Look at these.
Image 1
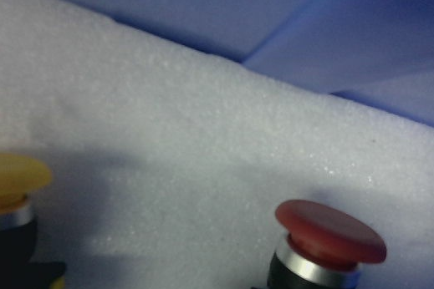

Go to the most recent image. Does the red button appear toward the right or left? right
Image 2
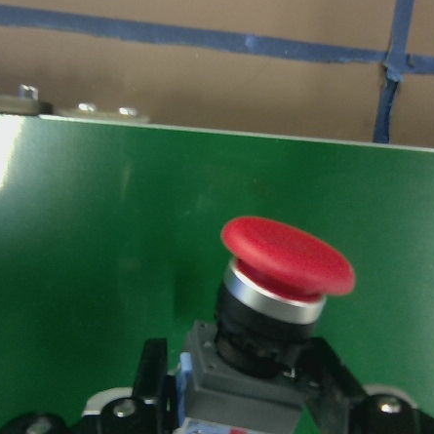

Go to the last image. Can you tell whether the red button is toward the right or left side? right
